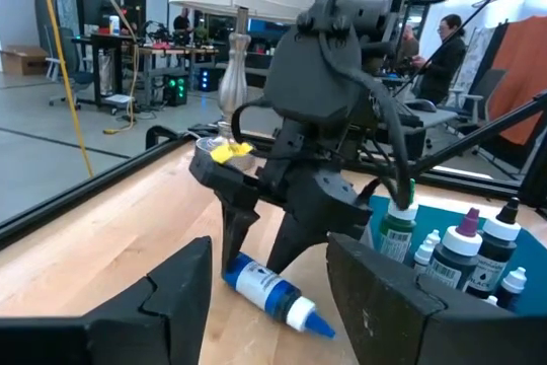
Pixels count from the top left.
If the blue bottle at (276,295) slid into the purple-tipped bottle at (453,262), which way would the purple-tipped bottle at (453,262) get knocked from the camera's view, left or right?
right
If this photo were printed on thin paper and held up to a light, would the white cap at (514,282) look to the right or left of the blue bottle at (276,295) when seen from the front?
right
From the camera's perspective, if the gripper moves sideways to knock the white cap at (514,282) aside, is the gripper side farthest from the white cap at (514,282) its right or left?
left
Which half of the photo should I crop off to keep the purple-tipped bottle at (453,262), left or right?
left
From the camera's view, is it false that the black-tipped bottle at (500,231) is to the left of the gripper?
yes
